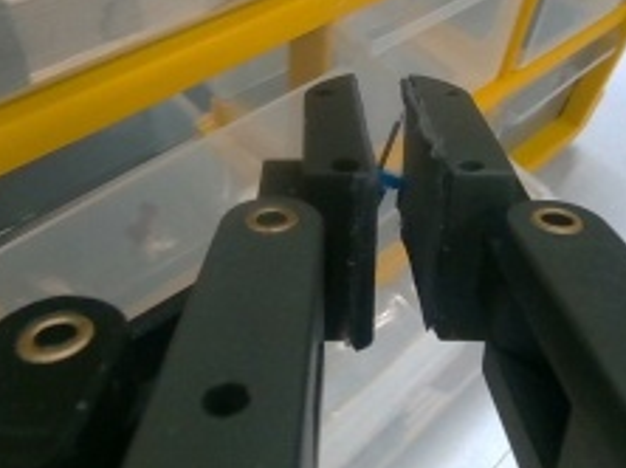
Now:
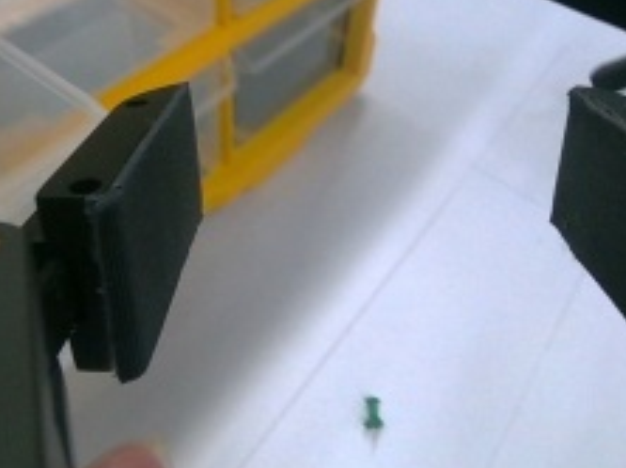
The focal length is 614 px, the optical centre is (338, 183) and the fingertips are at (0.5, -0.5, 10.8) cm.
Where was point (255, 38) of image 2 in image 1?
[521, 90]
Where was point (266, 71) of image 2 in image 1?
[522, 122]
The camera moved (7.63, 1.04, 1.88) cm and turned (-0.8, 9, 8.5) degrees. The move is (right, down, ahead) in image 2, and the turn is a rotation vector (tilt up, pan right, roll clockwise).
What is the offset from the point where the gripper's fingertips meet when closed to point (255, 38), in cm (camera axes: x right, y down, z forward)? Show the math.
Same point in image 1: (521, 90)
Lens distortion: small
Without the rotation = (521, 90) rotated by (0.8, -9, -8.5) degrees = (405, 66)
Disparity in x = 405 - 255 = 150 px
Pixels from centre = 405 - 338 = 67 px
Depth = (focal length * move right - pixels from centre * move ahead) / disparity = (614 * 7.63 - 67 * 1.88) / 150 = (4684.82 - 125.96) / 150 = 4558.86 / 150 = 30.4 cm
Right of the camera = (x - centre x) * depth / focal length = (255 - 338) * 30.4 / 614 = -4.1 cm
Down from the camera = (y - centre y) * depth / focal length = (38 - 183) * 30.4 / 614 = -7.2 cm
From the fingertips = (right, down, depth) - fingertips = (-4.1, -7.2, 30.4) - (0.5, -0.5, 10.8) = (-4.6, -6.7, 19.6) cm
Is that point where the fingertips would close? no
